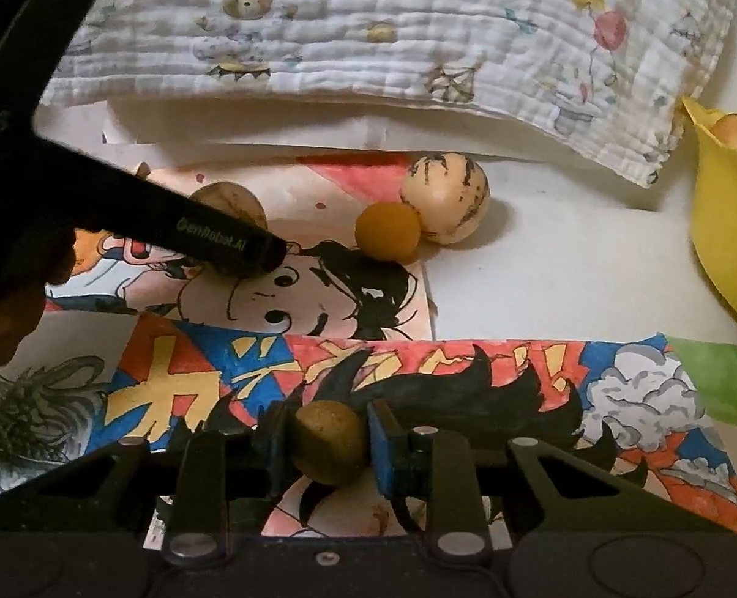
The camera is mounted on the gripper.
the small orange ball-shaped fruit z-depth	0.239 metres
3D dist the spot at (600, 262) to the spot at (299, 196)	0.202 metres
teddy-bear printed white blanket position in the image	(353, 3)
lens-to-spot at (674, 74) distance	0.219 metres
